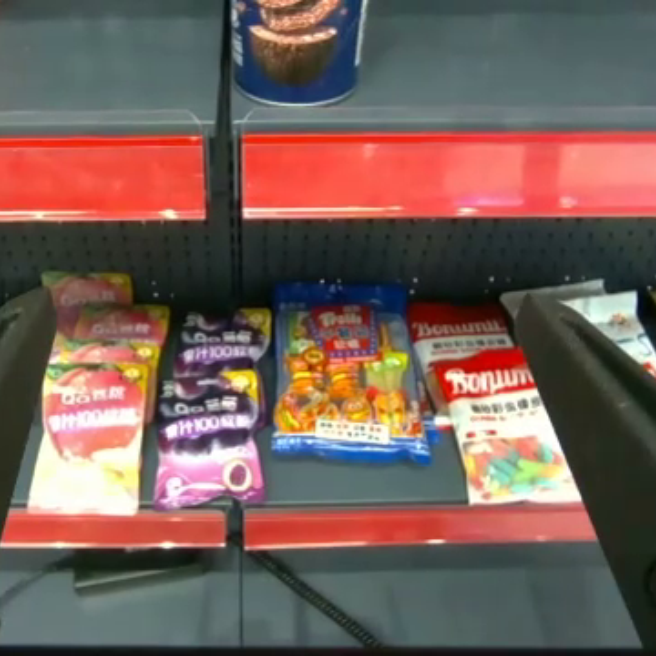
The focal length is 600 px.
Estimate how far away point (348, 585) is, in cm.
91.9
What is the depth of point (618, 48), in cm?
34.3
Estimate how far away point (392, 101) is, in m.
0.30
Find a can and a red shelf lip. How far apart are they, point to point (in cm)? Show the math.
Can: at (296, 35), depth ≈ 27.3 cm
Red shelf lip: at (358, 174), depth ≈ 28.8 cm
Difference across the image ≈ 6.7 cm
Depth difference = 28.8 - 27.3 = 1.5 cm
Straight-line distance = √(difference across the image² + depth difference²) = √(6.7² + 1.5²) = 6.9 cm
